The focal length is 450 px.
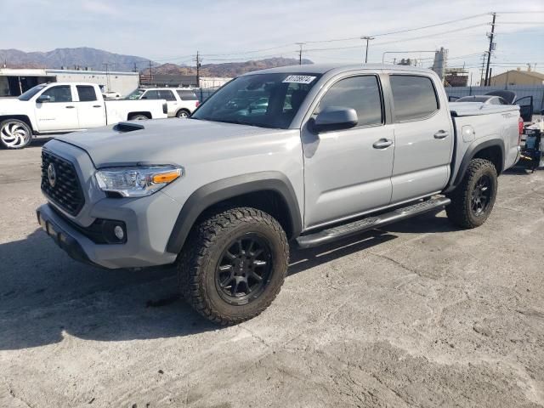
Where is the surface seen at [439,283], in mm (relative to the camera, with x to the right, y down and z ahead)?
(1507, 717, 4074)

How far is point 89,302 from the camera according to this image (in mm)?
3658

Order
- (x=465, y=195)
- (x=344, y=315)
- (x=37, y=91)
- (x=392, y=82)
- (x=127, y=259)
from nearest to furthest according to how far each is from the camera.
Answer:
(x=127, y=259) < (x=344, y=315) < (x=392, y=82) < (x=465, y=195) < (x=37, y=91)

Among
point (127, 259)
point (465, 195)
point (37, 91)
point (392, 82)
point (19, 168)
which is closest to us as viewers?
point (127, 259)

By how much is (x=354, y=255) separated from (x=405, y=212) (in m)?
0.68

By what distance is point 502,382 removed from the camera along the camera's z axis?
271cm

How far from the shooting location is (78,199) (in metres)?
3.06

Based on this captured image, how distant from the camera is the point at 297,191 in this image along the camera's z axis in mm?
3514

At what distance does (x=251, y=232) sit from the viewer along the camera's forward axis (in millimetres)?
3238

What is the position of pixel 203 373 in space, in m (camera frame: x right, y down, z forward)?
(-0.42, 1.04, 2.78)

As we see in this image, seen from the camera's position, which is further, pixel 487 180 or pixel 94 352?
pixel 487 180

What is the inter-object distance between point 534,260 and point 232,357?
3420 mm

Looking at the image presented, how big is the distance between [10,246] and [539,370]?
4963 millimetres

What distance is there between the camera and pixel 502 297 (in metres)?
3.80

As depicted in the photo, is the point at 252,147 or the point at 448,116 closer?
the point at 252,147

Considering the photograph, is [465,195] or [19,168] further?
[19,168]

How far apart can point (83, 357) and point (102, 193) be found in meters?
1.07

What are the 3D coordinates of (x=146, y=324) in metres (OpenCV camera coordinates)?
(-0.93, 0.89, 3.35)

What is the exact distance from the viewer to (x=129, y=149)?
118 inches

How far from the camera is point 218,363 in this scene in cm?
289

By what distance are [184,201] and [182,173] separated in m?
0.18

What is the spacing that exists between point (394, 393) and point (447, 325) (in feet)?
3.19

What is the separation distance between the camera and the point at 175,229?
9.65ft
